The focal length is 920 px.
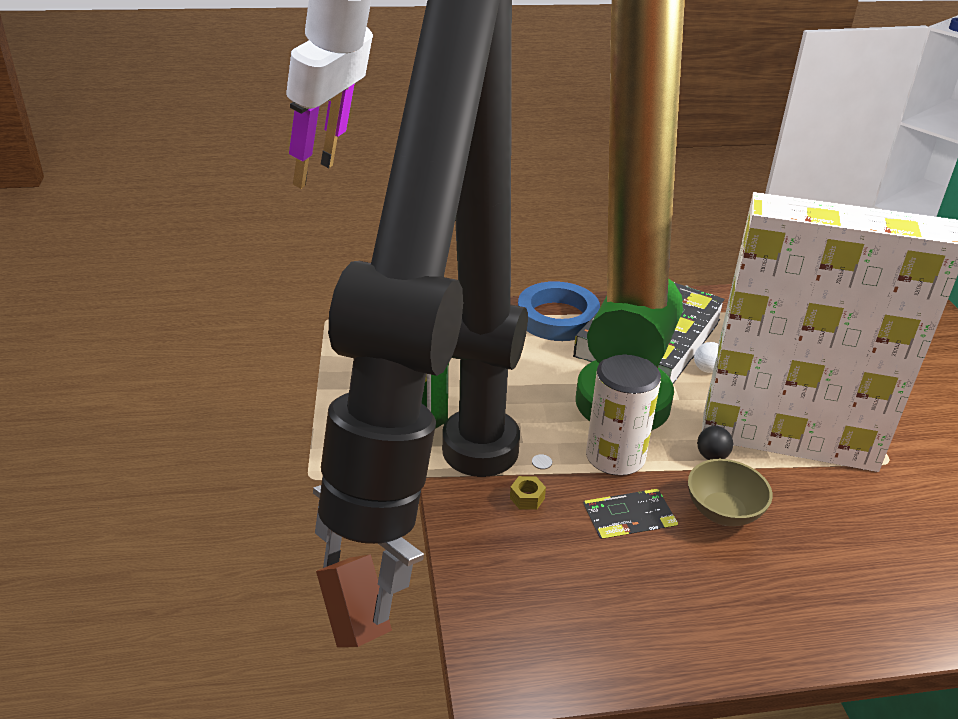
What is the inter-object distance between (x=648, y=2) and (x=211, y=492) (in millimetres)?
1603

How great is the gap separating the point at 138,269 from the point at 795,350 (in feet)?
7.729

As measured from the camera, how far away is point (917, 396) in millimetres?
1133

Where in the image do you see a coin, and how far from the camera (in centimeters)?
(541,461), 101.3 centimeters

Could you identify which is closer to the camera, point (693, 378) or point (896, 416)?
point (896, 416)

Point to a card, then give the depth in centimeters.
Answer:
(629, 513), 95.6 centimeters

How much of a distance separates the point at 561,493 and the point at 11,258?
248.9 centimetres

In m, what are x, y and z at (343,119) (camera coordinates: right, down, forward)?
(-0.156, -0.278, 1.063)

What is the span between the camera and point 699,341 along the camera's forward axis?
118.9cm

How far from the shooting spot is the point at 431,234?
0.596 meters

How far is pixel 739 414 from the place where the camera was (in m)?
1.020

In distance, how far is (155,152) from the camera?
3.534 metres

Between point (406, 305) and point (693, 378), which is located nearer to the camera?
point (406, 305)

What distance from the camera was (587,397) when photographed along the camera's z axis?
1.057 metres

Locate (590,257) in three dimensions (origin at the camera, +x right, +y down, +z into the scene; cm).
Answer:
(36.2, -33.3, 299.1)

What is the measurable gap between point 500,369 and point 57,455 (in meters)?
1.607

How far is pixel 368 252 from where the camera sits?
2.971m

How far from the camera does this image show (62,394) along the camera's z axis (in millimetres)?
2341

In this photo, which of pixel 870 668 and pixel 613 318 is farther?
pixel 613 318
